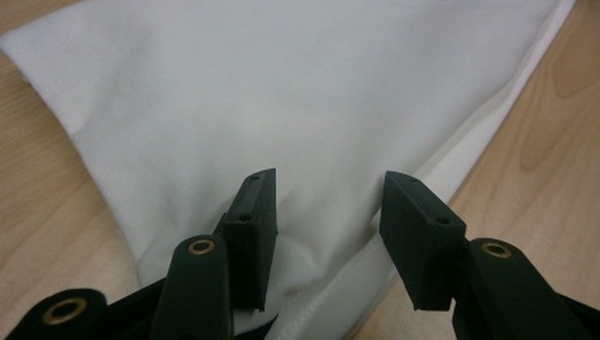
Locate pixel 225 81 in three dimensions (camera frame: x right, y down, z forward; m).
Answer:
(-0.031, -0.037, 0.126)

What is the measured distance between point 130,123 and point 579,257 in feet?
0.634

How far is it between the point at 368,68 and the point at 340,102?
31 mm

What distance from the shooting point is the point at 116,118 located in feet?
0.356

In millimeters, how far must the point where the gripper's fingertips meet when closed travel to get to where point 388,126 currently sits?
35

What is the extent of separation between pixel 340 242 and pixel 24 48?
14.3cm

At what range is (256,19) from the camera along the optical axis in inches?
6.25

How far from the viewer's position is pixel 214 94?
12.1 cm

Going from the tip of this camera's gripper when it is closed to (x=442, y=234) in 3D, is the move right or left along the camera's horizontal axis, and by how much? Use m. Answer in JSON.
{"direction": "right", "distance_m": 0.021}

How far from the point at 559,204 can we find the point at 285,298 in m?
0.145

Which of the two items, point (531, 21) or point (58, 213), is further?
point (531, 21)

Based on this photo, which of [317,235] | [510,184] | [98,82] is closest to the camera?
[317,235]

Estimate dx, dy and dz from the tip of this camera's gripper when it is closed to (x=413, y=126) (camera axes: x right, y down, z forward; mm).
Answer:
(34, -24, 5)

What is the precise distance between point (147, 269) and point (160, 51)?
0.090 m

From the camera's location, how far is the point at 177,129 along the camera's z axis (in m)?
0.108

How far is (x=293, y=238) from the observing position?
0.094 meters

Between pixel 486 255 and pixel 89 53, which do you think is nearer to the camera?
pixel 486 255

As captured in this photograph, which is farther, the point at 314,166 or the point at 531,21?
the point at 531,21

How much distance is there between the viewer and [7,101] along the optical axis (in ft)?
0.465

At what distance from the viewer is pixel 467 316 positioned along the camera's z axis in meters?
0.063

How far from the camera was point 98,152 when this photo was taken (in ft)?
0.331

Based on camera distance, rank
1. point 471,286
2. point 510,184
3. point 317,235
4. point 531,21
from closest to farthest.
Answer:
1. point 471,286
2. point 317,235
3. point 510,184
4. point 531,21

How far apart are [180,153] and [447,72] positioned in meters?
0.130

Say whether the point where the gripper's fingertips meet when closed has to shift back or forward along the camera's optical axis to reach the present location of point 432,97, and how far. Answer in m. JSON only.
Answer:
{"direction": "forward", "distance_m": 0.021}

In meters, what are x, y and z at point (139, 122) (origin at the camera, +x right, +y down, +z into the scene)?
(-0.057, -0.017, 0.108)

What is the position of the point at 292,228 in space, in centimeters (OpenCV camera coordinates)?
(-0.2, 1.8, 9.6)

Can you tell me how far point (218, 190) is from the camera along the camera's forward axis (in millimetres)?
98
